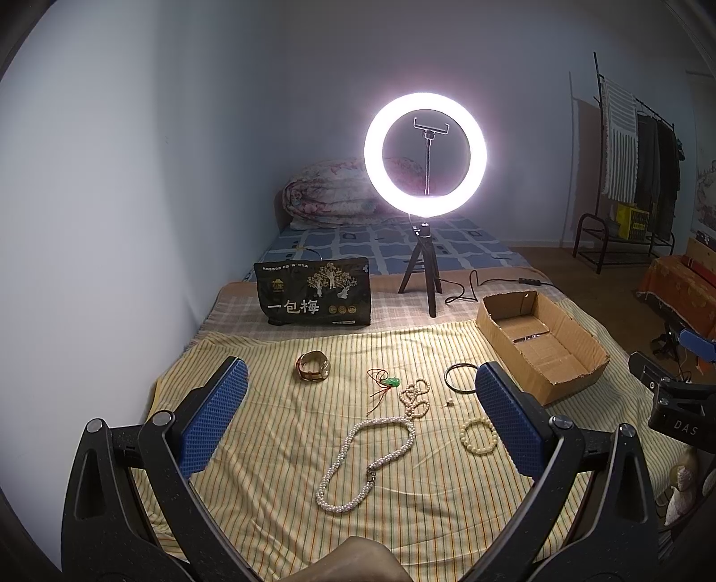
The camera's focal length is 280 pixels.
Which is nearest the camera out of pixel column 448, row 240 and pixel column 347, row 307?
pixel column 347, row 307

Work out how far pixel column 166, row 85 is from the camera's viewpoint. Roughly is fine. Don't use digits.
three hundred sixty-nine millimetres

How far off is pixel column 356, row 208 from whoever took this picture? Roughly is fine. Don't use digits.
one thousand three hundred seven millimetres

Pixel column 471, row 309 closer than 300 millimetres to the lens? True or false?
false

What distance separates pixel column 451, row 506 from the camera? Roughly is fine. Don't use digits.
two hundred twenty-nine millimetres

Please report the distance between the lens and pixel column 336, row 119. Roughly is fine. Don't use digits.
one thousand five hundred thirty-seven millimetres

